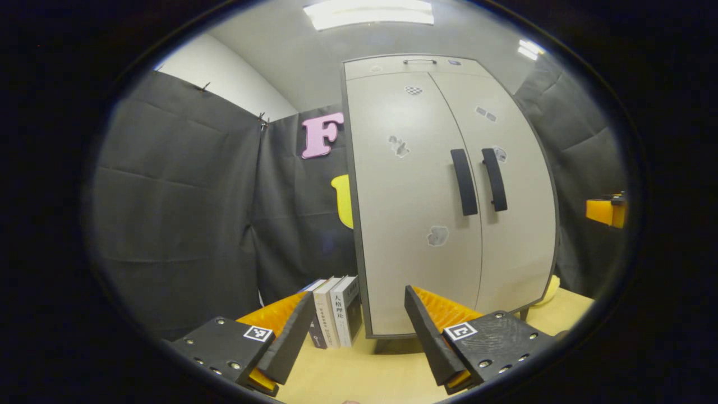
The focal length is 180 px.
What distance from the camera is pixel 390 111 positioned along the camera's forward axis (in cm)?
36.9

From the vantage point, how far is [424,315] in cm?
8.9

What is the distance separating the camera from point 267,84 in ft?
4.406

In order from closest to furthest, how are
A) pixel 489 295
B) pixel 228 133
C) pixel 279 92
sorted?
pixel 489 295
pixel 228 133
pixel 279 92

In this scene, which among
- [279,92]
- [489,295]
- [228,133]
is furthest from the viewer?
[279,92]

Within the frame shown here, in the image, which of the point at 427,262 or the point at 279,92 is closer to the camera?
the point at 427,262

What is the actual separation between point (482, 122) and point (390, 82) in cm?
26.9

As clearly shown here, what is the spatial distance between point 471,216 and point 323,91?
2216mm

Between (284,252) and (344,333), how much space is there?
59.8cm

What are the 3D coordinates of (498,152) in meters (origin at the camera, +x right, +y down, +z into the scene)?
(0.306, -0.131, 0.288)

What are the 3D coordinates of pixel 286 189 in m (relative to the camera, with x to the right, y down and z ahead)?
(-0.388, -0.096, 0.920)

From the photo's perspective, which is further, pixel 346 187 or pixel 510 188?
pixel 346 187

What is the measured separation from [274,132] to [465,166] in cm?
109.2

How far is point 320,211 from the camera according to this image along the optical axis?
907mm

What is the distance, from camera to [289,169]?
3.049ft

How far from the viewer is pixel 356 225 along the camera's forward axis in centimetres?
37.1

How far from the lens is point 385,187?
0.360 metres

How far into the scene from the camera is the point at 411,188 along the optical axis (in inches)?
13.62

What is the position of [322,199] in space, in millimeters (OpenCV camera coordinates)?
(-186, -35, 912)

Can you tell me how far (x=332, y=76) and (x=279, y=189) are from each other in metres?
1.619

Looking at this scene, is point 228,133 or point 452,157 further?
point 228,133

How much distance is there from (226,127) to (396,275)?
1118 mm

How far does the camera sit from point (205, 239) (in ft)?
1.910
